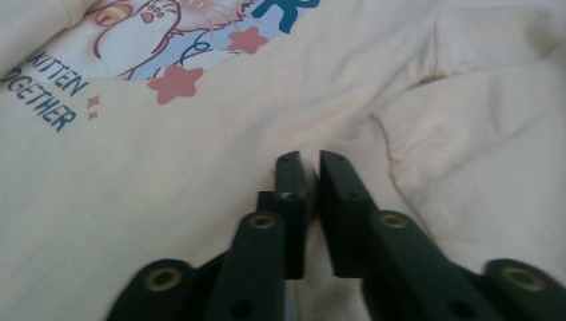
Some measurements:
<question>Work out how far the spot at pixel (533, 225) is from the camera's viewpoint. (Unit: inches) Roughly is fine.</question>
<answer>Approx. 3in.</answer>
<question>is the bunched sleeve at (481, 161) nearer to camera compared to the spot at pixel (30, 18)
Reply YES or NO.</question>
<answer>YES.</answer>
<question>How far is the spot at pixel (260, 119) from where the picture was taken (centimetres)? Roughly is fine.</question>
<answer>Approx. 13cm.</answer>
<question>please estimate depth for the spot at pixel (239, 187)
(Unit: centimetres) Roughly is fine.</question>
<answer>Approx. 11cm.</answer>
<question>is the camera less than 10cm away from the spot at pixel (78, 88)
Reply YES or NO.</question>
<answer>NO.</answer>
